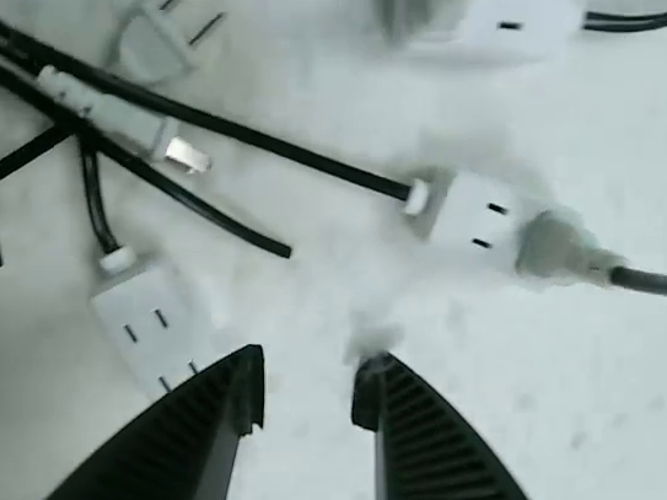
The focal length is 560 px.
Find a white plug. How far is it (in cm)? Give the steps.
Pixel: (457, 30)
Edge pixels: (390, 31), (577, 31)
Size in pixels = 577 − 390 = 187 px
Physical size ≈ 5.6 cm
Depth = focal length × physical size ÷ size in pixels = 560 × 5.6 ÷ 187 = 16.8 cm
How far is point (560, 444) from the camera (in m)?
0.229
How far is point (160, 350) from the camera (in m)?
0.203
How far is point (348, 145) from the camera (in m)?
0.194
